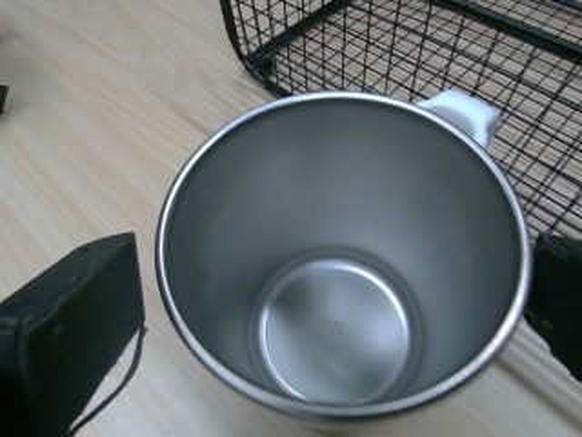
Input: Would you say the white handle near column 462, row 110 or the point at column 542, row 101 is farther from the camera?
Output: point at column 542, row 101
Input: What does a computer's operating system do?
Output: It manages the computer's hardware and lets other programs run on it.
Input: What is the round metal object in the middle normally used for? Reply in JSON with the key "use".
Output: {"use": "holding drinks"}
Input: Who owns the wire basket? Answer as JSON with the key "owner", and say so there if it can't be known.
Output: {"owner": "can't tell from the photo"}
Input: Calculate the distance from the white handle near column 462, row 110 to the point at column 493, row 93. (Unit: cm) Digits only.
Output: 15.6
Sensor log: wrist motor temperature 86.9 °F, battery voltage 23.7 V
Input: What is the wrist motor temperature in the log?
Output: 86.9 °F
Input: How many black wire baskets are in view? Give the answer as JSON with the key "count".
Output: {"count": 1}
